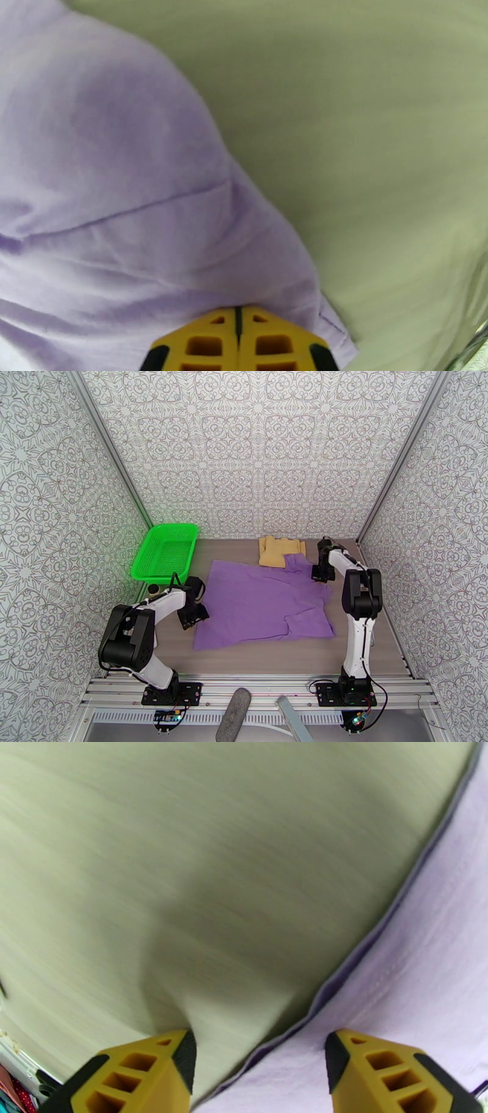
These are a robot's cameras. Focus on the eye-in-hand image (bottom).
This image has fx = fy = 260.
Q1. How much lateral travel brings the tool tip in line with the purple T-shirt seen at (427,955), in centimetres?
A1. Right 6.0 cm.

